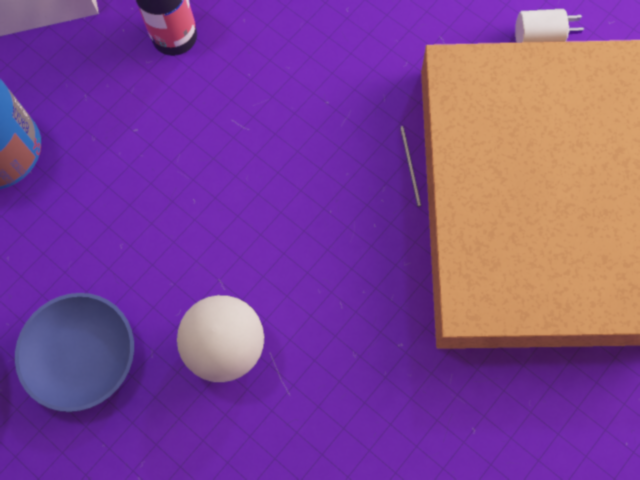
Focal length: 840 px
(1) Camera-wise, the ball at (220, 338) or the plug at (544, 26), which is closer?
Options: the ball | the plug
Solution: the ball
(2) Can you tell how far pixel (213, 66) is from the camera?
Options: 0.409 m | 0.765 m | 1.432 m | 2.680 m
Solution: 0.765 m
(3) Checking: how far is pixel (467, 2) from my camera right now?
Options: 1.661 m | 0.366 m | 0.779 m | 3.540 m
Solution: 0.779 m
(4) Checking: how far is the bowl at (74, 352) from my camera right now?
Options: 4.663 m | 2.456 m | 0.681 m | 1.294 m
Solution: 0.681 m
